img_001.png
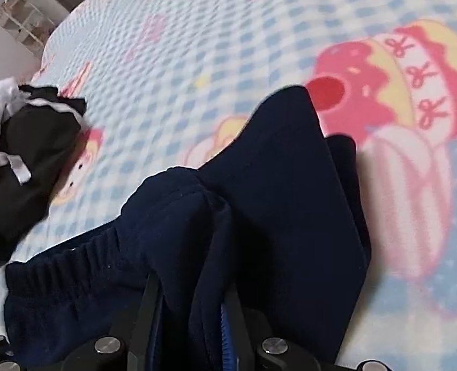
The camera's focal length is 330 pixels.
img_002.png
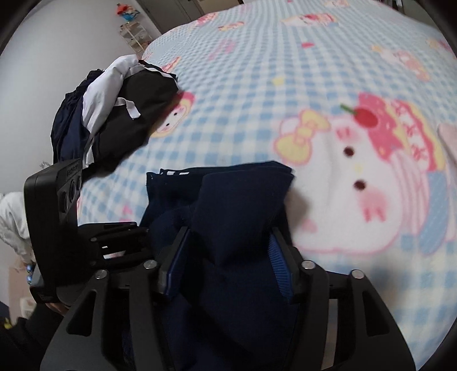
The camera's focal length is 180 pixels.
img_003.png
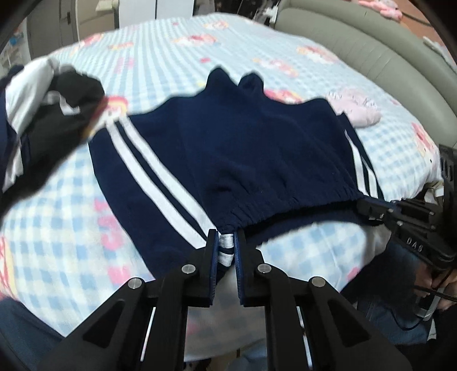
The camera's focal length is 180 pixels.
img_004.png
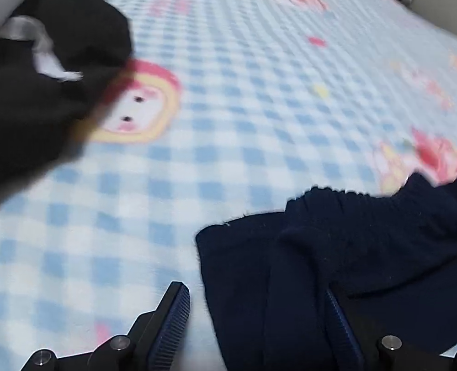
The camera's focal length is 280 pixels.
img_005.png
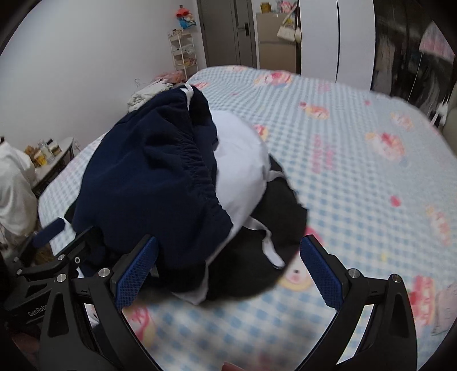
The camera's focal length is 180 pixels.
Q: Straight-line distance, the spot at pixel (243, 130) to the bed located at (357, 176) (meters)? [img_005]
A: about 0.318 meters
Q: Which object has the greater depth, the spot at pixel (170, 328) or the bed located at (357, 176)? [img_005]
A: the bed located at (357, 176)
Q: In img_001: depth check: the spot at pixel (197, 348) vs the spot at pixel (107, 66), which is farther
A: the spot at pixel (107, 66)
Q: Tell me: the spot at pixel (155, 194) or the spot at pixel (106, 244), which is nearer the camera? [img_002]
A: the spot at pixel (106, 244)
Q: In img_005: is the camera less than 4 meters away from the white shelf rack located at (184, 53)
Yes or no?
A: yes
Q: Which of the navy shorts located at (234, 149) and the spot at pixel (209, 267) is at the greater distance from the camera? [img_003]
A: the navy shorts located at (234, 149)
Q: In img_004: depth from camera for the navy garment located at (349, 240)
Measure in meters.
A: about 0.136 meters
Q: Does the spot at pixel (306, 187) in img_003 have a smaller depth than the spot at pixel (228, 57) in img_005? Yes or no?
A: yes
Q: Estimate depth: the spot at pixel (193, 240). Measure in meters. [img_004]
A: about 0.141 meters
